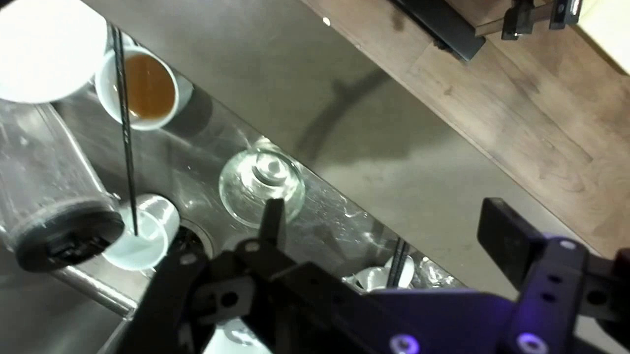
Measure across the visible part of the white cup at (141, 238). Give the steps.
Real size: about 10.1 cm
Edges: (129, 269), (158, 195)
Size in pixels = sqrt((158 - 129)^2 + (269 - 195)^2) = 79 px
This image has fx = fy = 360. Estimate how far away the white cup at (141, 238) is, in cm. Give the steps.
Depth = focal length * real size / size in pixels = 360 * 10.1 / 79 = 46.0 cm
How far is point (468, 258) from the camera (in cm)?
31.1
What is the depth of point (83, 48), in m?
0.381
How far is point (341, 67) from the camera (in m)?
0.263
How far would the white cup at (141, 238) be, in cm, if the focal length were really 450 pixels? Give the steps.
Depth = focal length * real size / size in pixels = 450 * 10.1 / 79 = 57.5 cm
